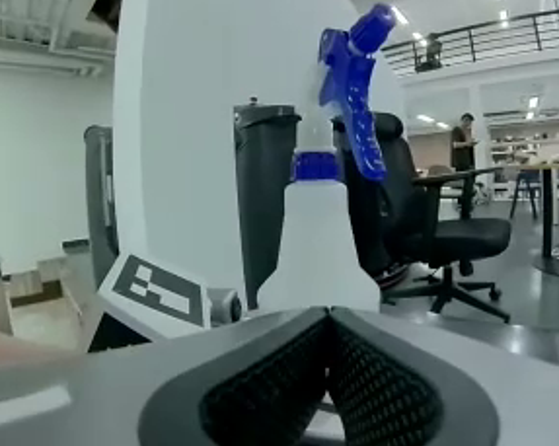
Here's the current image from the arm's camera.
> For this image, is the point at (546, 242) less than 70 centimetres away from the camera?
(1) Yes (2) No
(2)
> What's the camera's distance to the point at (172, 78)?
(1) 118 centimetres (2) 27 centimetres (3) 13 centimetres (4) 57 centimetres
(4)
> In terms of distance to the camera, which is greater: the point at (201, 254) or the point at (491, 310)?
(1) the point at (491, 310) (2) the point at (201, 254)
(1)
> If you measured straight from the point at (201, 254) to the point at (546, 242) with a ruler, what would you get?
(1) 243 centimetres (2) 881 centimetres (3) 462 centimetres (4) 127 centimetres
(1)
